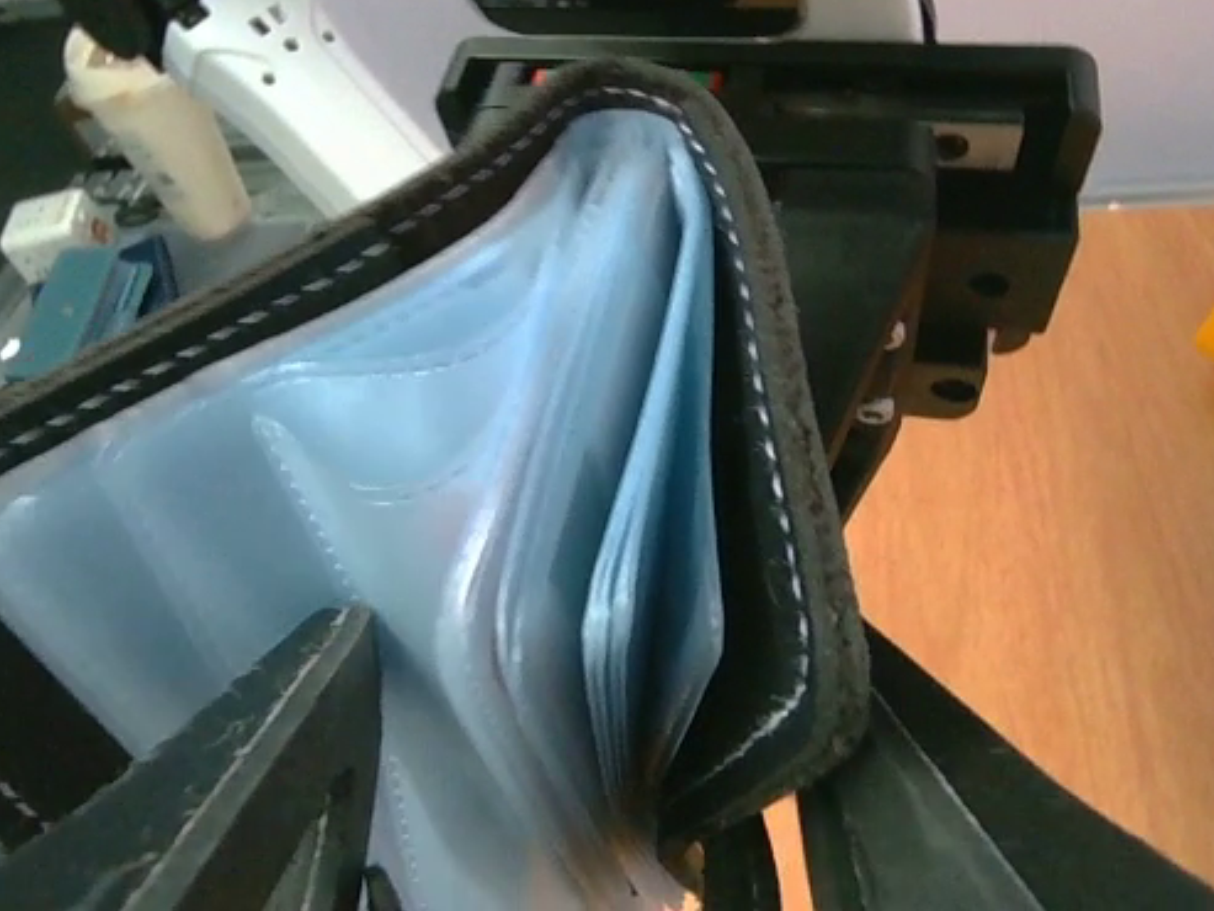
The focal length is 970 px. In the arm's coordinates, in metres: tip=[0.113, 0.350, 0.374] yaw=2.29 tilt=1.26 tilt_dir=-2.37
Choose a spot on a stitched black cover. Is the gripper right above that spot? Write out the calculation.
Stitched black cover: at (771, 473)
Where the gripper would land: (585, 658)
Offset right in the picture: about 0.019 m
Offset up in the picture: about -0.002 m
Picture right, in the arm's axes = (cos(yaw), sin(yaw)) = (cos(2.29), sin(2.29)) = (-0.659, 0.752)
Picture up, in the arm's axes = (-sin(yaw), cos(yaw)) = (-0.752, -0.659)
Move = offset right * picture right + offset up * picture up = 0.019 * (-0.659, 0.752) + (-0.002) * (-0.752, -0.659) = (-0.011, 0.016) m
Goal = tip + move = (0.113, 0.350) + (-0.011, 0.016) = (0.102, 0.366) m
Distance to move = sqrt((-0.011)^2 + 0.016^2) = 0.019 m
Lined up (within 0.02 m)? 0.019 < 0.02, so yes
